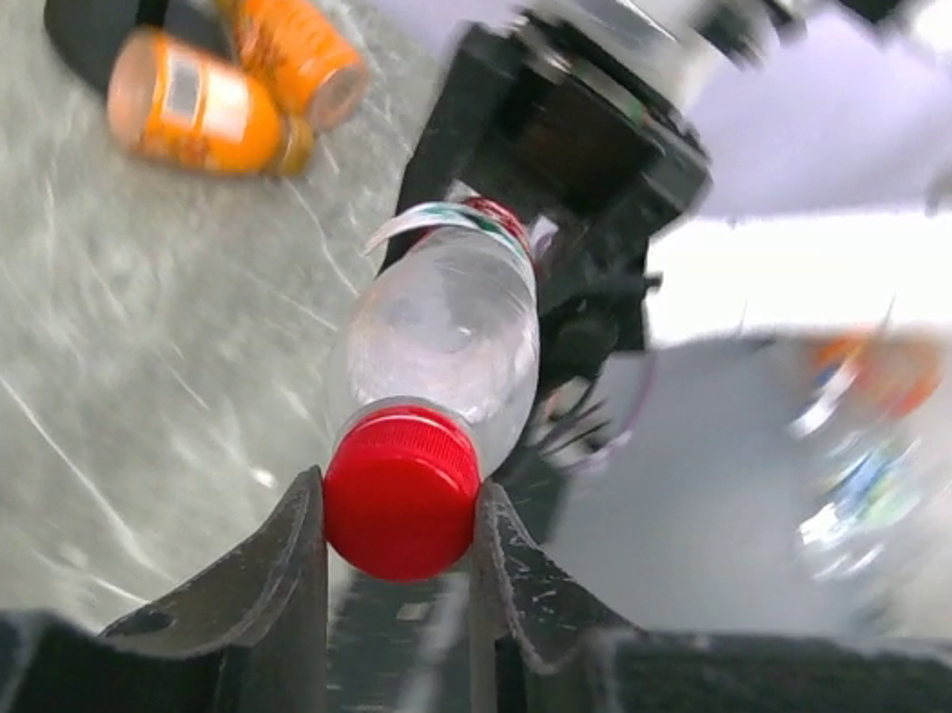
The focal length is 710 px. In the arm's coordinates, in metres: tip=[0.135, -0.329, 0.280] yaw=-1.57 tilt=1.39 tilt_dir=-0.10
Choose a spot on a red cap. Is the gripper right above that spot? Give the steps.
Red cap: at (403, 481)
Spot straight below the gripper: (411, 493)
Gap right in the image ≈ -0.010 m
Gap up in the image ≈ -0.005 m
Image right, in the arm's axes = (cos(yaw), sin(yaw)) = (cos(-1.57), sin(-1.57)) = (0.001, -1.000)
Image up, in the arm's axes = (-sin(yaw), cos(yaw)) = (1.000, 0.001)
Move = gap right × image right + gap up × image up = -0.010 × (0.001, -1.000) + (-0.005) × (1.000, 0.001) = (-0.005, 0.010) m
Target = tip + move = (0.135, -0.329) + (-0.005, 0.010) = (0.130, -0.319) m
Length of the move = √((-0.005)² + 0.010²) = 0.011 m
Lined up (within 0.02 m)? 0.011 < 0.02, so yes
